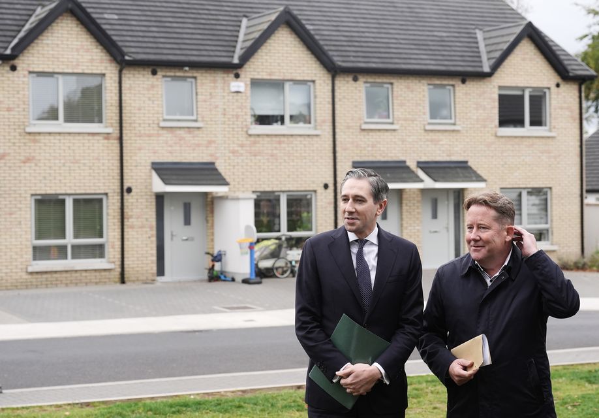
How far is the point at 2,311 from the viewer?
57.8ft

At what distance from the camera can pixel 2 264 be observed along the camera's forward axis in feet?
71.2

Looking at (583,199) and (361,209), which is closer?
(361,209)

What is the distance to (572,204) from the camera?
27750mm

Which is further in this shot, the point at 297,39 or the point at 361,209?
the point at 297,39

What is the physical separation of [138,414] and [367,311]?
3.63m

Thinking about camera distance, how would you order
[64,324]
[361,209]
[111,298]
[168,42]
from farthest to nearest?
1. [168,42]
2. [111,298]
3. [64,324]
4. [361,209]

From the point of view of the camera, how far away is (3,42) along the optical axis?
22.0 meters

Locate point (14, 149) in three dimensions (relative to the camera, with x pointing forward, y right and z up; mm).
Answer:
(21797, -6591, 1363)

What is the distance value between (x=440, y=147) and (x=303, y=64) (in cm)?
457

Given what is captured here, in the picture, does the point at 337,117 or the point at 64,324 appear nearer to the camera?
the point at 64,324

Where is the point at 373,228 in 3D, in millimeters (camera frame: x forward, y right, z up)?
(5152, 404, -109)

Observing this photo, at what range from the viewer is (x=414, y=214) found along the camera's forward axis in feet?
85.1

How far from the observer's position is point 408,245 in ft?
17.0

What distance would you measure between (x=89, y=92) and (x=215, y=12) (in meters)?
4.53

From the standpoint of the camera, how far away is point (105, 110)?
22.7 metres

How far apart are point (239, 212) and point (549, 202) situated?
9955mm

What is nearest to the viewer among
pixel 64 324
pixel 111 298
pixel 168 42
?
pixel 64 324

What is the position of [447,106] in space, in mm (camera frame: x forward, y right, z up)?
(26422, 4137, 2876)

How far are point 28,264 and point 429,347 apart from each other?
18.4m

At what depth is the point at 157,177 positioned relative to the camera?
74.4 feet

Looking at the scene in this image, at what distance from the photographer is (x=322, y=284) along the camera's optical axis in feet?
16.6

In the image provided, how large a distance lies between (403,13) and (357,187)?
2379cm
